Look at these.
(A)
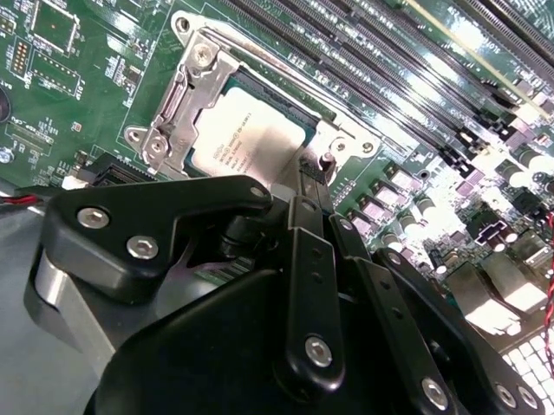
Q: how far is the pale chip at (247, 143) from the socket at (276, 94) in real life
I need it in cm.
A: about 2.4 cm
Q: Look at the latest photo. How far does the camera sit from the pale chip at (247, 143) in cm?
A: about 15.2 cm
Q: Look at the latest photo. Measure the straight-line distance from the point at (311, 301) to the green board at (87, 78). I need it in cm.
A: about 14.0 cm
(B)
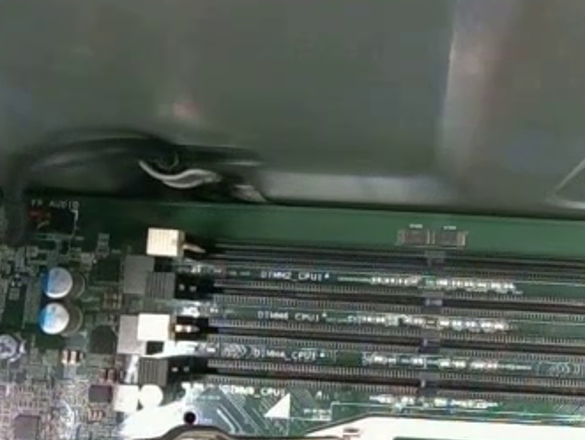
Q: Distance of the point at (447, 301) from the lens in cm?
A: about 17.4 cm
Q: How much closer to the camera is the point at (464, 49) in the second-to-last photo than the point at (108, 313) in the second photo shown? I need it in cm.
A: 5.7 cm
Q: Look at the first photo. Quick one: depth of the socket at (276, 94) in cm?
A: about 14.5 cm
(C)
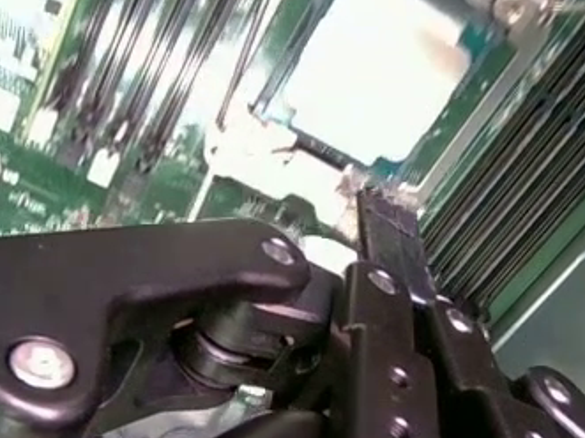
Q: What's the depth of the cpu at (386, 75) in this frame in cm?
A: about 20.4 cm
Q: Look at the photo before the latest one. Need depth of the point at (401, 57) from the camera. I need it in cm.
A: about 9.2 cm
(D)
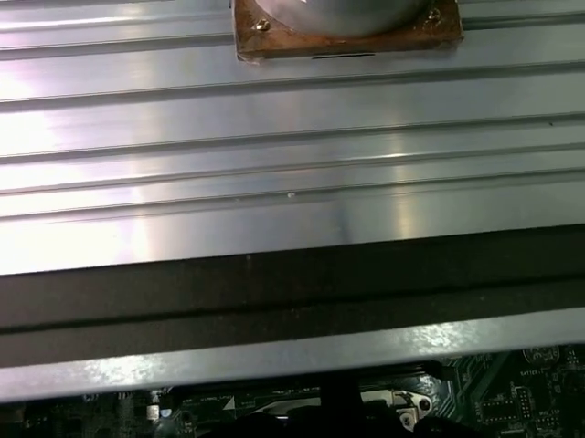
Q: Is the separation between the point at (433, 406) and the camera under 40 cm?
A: yes
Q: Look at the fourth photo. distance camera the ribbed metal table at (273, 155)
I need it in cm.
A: about 24.5 cm
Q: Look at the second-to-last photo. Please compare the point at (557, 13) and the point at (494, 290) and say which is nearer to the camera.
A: the point at (557, 13)
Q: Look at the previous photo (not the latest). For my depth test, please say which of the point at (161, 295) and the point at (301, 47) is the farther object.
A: the point at (301, 47)
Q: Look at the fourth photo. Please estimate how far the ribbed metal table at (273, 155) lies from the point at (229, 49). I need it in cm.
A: about 8.4 cm
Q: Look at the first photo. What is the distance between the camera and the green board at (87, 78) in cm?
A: about 14.9 cm
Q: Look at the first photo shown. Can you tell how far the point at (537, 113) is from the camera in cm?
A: about 12.7 cm
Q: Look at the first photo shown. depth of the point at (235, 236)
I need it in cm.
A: about 10.9 cm
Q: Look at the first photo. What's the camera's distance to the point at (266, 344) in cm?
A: about 7.0 cm
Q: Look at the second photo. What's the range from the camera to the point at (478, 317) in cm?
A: about 17.2 cm
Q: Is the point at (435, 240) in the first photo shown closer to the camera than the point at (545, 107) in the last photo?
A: yes
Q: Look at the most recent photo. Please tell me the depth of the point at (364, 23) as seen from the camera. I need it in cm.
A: about 24.0 cm
